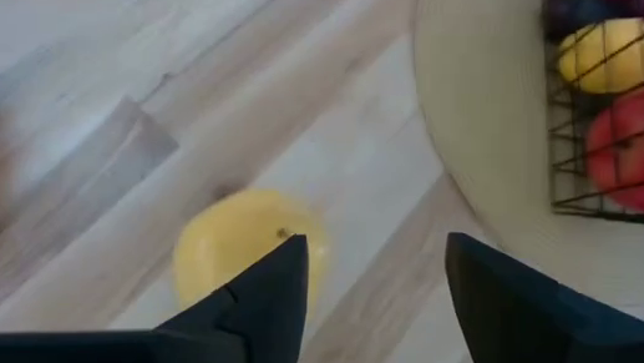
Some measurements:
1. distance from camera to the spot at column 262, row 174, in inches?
Its depth is about 9.7 in.
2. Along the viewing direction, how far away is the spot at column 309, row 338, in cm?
About 23.7 cm from the camera.
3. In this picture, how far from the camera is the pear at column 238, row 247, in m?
Somewhere near 0.191 m.
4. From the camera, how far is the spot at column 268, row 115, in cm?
Roughly 25.5 cm from the viewpoint.
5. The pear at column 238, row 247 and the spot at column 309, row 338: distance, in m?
I get 0.083 m.
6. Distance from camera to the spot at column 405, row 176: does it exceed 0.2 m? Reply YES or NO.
YES
